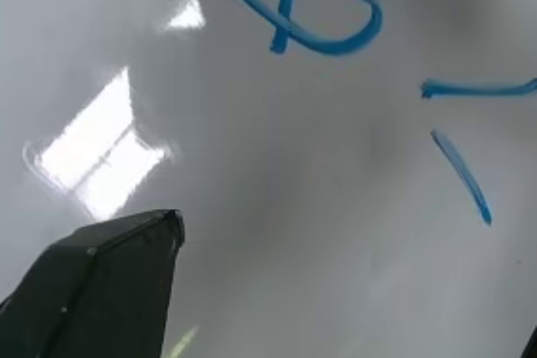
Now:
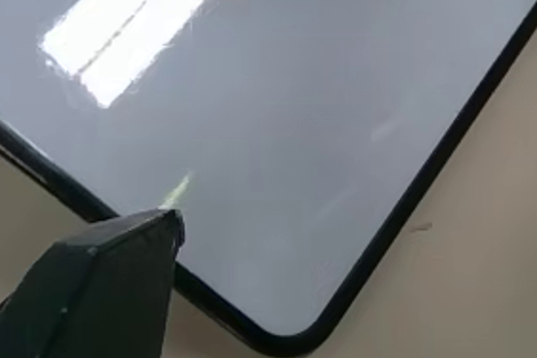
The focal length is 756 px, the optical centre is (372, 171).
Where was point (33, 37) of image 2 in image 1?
out of view
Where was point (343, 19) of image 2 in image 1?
[363, 324]
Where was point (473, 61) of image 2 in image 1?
[501, 350]
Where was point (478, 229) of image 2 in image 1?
out of view
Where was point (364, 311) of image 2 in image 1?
out of view
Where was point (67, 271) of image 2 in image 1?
on the gripper
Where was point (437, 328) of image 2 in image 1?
out of view
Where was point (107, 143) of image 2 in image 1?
out of view
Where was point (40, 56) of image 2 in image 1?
out of view
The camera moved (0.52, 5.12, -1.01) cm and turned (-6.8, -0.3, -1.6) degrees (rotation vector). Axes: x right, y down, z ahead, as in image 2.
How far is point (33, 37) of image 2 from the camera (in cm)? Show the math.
Match in image 1: out of view, so can't triangulate
Depth ≈ 15.4 cm
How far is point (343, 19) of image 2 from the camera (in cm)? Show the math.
Match in image 1: (363, 324)
Lens distortion: small
With the camera's turn undone = (363, 324) rotated by (6.8, 0.3, 1.6) degrees = (364, 232)
Shift in y = 232 − 19 = 213 px
Pixels from centre = 232 − 171 = 61 px
Depth = (focal length × move down − pixels from centre × move ahead) / shift = (756 × 5.12 − 61 × (-1.01)) / 213 = (3870.72 − (-61.61)) / 213 = 3932.33 / 213 = 18.5 cm
